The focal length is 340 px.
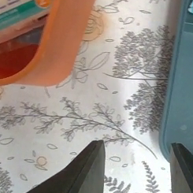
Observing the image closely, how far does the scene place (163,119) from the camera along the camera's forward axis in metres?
0.244

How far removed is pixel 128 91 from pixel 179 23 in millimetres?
67

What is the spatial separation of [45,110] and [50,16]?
5.36 inches

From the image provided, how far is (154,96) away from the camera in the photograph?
10.69 inches

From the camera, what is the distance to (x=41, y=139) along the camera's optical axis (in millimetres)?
277

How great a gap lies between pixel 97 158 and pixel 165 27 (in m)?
0.176

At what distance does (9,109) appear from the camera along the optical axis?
0.916 feet

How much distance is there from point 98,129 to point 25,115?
59 millimetres

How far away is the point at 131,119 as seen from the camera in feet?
0.895

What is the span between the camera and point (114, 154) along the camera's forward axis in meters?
0.273

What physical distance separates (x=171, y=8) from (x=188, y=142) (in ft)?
0.362

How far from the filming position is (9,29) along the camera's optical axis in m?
0.229

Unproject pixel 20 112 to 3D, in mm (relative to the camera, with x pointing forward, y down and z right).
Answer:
(279, 13, -59)

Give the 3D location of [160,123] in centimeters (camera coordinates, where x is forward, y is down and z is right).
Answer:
(27.1, 2.2, 5.2)

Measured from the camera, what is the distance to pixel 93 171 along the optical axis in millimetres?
113

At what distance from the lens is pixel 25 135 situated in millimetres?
278

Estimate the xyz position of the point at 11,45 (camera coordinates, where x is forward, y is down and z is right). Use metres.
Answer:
(0.240, -0.034, -0.056)
